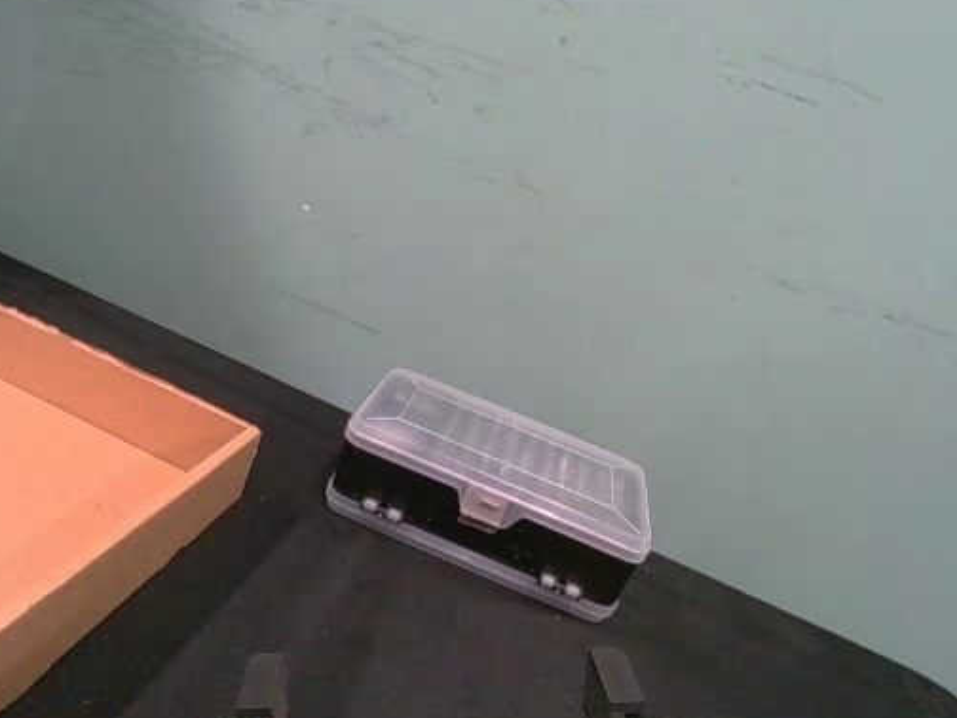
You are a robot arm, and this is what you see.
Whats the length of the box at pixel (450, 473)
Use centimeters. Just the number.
15.2

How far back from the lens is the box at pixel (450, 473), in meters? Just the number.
0.353

